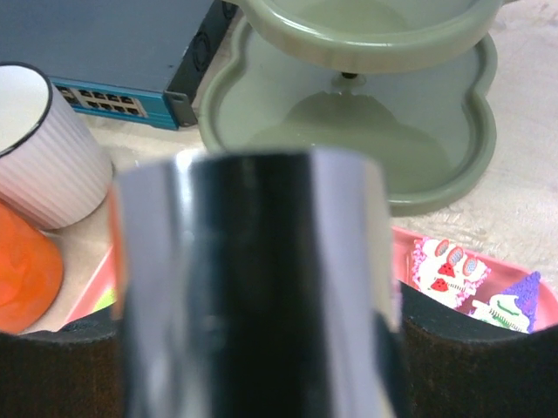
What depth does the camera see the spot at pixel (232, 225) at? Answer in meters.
0.080m
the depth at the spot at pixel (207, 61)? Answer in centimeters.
37.2cm
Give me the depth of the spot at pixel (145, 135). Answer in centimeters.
34.8cm
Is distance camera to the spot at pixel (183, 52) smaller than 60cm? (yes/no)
Yes
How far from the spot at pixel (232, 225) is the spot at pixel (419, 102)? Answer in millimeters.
304mm
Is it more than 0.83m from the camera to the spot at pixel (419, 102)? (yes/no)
No
